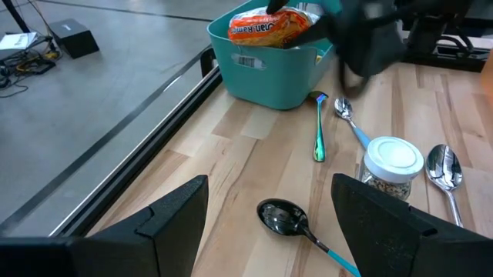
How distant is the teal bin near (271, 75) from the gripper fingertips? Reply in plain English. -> Right now, the teal bin is 29.0 centimetres from the gripper tips.
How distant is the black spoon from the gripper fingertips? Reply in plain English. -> Right now, the black spoon is 18.3 centimetres from the gripper tips.
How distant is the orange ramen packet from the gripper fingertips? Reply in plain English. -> Right now, the orange ramen packet is 25.9 centimetres from the gripper tips.
